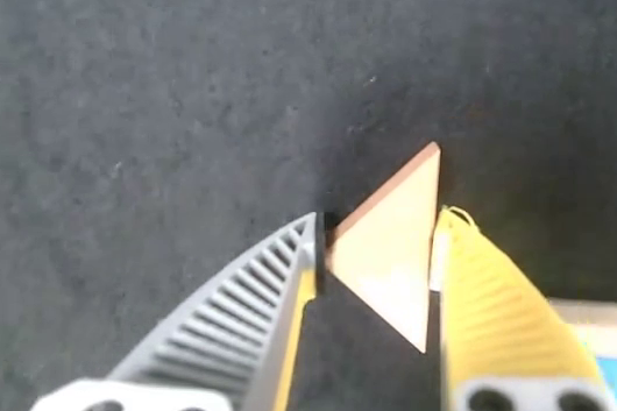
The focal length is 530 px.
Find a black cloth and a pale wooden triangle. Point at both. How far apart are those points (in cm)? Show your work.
Black cloth: at (175, 16), depth: about 10.0 cm
Pale wooden triangle: at (389, 248), depth: about 11.7 cm
Difference across the image: about 6.2 cm
Depth difference = 11.7 - 10.0 = 1.7 cm
Straight-line distance = sqrt(difference across the image^2 + depth difference^2) = sqrt(6.2^2 + 1.7^2) = 6.4 cm
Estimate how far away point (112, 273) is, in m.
0.12
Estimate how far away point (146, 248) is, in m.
0.12
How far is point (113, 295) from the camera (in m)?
0.12
